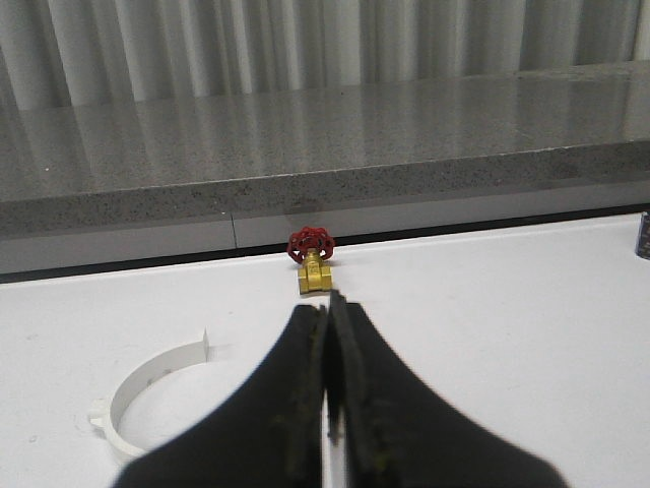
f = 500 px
pixel (112,285) depth value (centimeters): 53.8
depth of pixel (214,190) (centimeters): 54.9
viewer distance to pixel (558,40) (centimeters): 112.0
